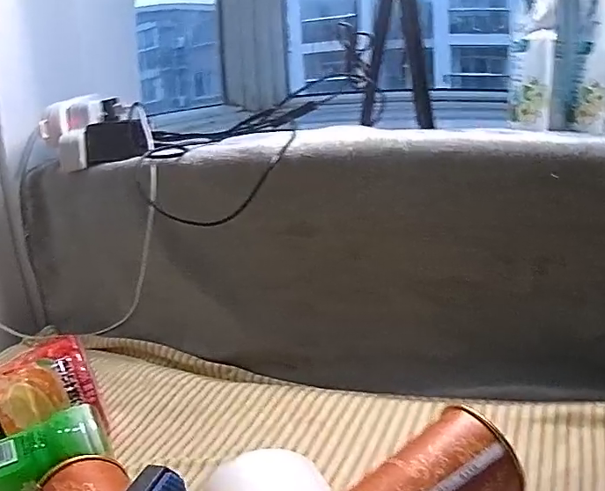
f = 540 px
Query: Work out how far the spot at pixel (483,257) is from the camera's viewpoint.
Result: 16.5 inches
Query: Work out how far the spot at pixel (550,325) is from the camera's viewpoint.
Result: 16.2 inches
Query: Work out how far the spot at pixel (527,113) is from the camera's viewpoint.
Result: 21.4 inches
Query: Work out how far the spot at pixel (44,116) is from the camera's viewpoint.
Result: 22.2 inches
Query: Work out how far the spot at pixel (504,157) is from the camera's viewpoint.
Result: 15.6 inches
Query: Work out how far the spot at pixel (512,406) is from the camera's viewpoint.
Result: 14.8 inches
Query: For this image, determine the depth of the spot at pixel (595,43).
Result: 19.3 inches
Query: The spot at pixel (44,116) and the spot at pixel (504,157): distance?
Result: 19.3 inches
